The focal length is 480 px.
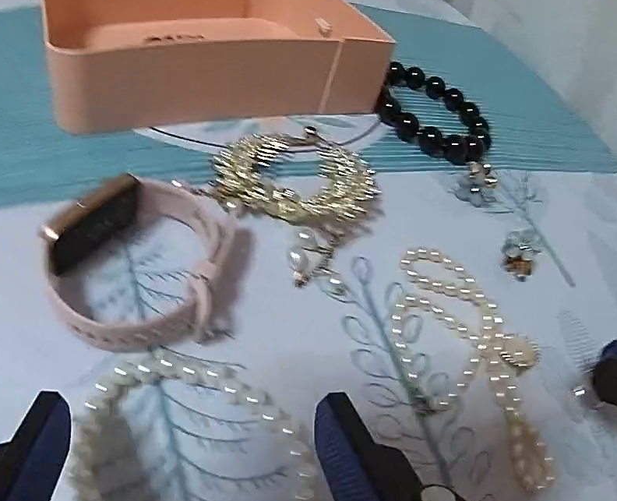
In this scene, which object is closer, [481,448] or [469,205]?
[481,448]

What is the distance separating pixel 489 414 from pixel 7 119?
25.8cm

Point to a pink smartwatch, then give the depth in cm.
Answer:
(134, 266), 16.7 cm

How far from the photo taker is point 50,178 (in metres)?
0.183

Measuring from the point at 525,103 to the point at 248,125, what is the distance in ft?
0.880

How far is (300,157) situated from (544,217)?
153mm

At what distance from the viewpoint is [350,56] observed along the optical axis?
23.8cm

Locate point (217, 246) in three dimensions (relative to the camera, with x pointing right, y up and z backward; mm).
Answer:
(-31, 1, -165)

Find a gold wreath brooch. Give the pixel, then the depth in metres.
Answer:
[298, 181], 0.220 metres

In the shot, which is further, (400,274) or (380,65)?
(380,65)

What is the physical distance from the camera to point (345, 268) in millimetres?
194

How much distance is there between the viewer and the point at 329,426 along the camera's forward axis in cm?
10.7

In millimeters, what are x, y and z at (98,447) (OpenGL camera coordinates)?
(-60, -59, -123)

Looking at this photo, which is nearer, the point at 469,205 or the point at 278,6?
the point at 469,205

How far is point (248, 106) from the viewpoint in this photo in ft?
0.781

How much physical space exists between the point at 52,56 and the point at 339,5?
179mm

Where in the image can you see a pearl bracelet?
[189, 468]

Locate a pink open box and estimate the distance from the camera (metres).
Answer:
[206, 63], 0.206 metres

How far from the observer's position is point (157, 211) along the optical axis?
0.182 m

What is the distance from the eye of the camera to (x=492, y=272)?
219 millimetres

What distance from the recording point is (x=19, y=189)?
17.5 cm
